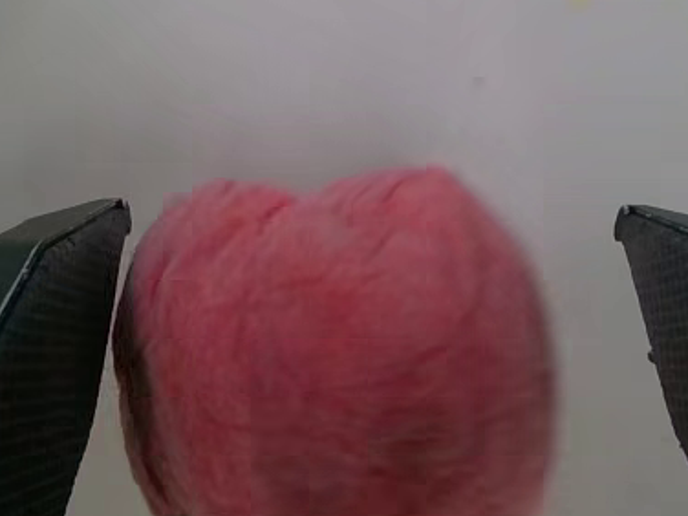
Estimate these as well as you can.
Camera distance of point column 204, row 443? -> 76 mm
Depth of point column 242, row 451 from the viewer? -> 74 mm
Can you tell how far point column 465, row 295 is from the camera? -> 83 mm
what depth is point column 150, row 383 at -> 79 mm
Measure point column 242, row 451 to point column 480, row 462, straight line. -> 25 mm
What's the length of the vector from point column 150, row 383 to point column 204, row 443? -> 9 mm
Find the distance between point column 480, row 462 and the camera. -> 79 mm
